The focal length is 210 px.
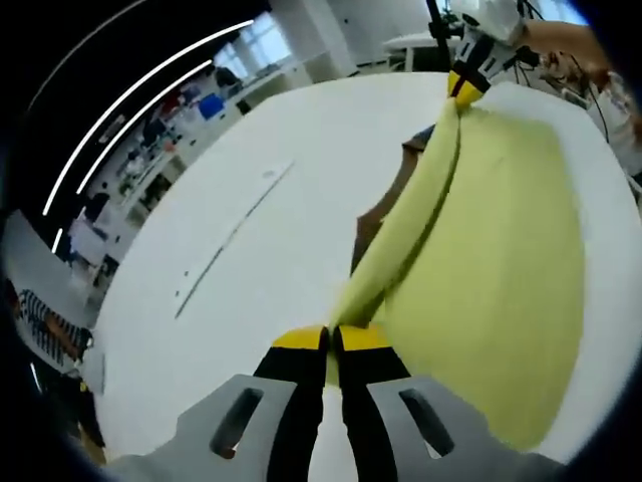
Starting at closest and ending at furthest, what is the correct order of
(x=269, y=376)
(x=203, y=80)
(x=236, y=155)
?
1. (x=269, y=376)
2. (x=236, y=155)
3. (x=203, y=80)

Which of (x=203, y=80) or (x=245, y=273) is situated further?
(x=203, y=80)

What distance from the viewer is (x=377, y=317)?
0.139m

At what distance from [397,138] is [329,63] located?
3.766 metres

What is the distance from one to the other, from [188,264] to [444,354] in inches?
13.11

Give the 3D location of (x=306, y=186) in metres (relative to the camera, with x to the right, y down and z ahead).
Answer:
(-0.030, -0.063, 0.262)

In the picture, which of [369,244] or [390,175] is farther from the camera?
[390,175]

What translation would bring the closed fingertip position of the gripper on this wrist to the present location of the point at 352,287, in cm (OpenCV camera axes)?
(1.8, -1.5, 2.0)

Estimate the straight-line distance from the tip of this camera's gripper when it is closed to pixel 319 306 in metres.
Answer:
0.040

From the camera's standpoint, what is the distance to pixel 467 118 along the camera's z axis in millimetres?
215

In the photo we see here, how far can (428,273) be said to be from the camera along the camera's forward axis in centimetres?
14.2

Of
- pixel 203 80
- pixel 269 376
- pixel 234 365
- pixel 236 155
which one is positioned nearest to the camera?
pixel 269 376

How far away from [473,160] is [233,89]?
11.364 ft

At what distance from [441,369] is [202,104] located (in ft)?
8.121

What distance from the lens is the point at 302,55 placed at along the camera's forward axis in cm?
289.5

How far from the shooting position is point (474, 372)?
0.301 ft

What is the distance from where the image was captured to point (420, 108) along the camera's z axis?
0.947ft

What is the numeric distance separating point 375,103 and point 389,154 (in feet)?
0.629

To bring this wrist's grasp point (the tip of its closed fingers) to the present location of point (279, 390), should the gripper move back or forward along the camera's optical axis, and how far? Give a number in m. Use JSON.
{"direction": "back", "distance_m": 0.067}

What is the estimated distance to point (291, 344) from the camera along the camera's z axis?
0.297 feet

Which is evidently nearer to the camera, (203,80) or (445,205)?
(445,205)

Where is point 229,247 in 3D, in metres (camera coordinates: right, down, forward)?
(-0.130, 0.014, 0.252)

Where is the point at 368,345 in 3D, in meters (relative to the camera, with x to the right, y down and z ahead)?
(0.018, 0.052, 0.090)

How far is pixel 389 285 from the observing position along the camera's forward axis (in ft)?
0.494

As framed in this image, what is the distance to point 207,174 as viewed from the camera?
1.551ft

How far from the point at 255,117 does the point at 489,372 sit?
2.722 ft

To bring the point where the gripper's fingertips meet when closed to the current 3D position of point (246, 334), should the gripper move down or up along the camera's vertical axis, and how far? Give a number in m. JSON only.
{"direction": "down", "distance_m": 0.040}
